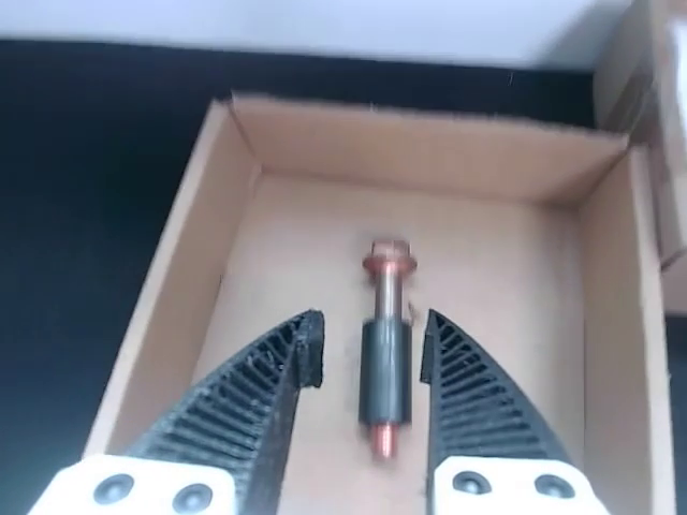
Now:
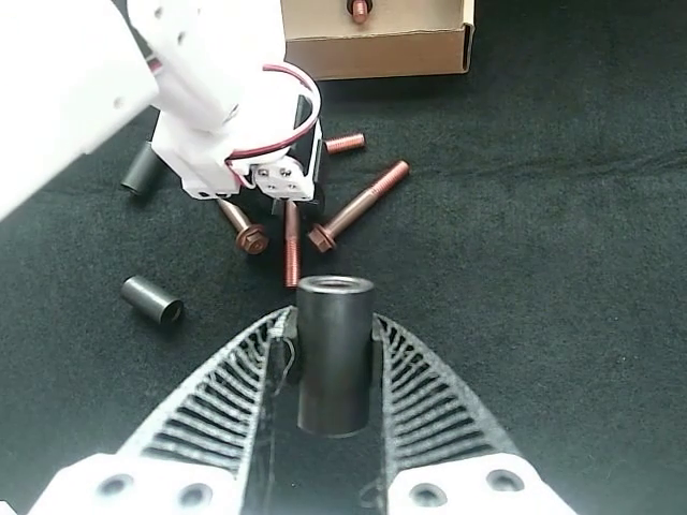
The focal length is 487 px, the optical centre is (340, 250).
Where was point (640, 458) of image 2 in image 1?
out of view
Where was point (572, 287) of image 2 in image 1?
out of view
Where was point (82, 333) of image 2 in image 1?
out of view
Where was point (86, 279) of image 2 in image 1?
out of view
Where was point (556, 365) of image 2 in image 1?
out of view
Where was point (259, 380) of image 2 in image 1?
on the gripper
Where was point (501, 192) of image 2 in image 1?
out of view
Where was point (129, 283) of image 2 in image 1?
out of view
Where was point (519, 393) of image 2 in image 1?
out of view
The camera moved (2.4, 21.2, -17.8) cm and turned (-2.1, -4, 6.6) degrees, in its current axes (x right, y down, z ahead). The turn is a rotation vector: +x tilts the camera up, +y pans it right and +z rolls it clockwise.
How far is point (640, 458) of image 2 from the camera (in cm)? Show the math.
Match in image 1: out of view, so can't triangulate
Estimated depth ≈ 22.7 cm
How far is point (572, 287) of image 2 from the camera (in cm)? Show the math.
Match in image 1: out of view, so can't triangulate
Estimated depth ≈ 26.3 cm
